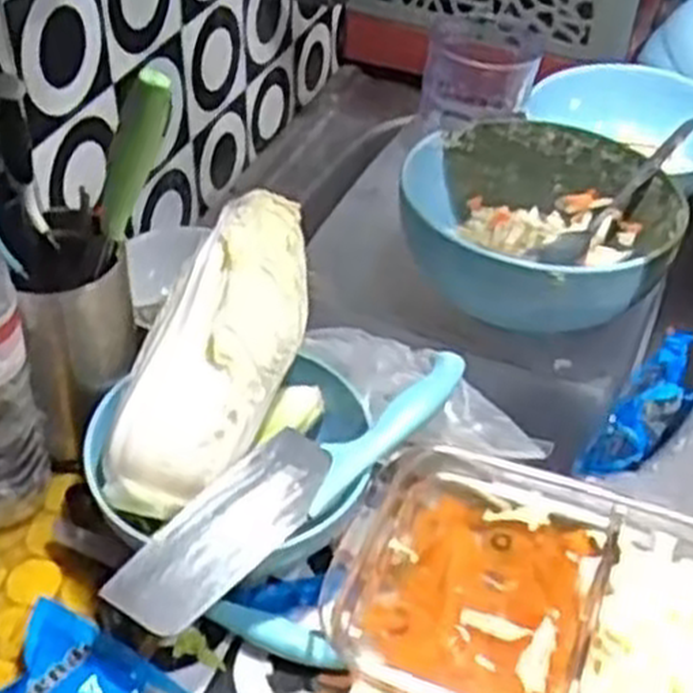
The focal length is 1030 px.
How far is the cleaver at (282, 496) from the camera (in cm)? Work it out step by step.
Opposite edges: (129, 620), (449, 352)
Physical size ≈ 24.4 cm
Apparent size = √((449 - 129)² + (620 - 352)²) = 417 px
Distance = focal length · physical size / apparent size = 1030 · 24.4 / 417 = 60.3 cm
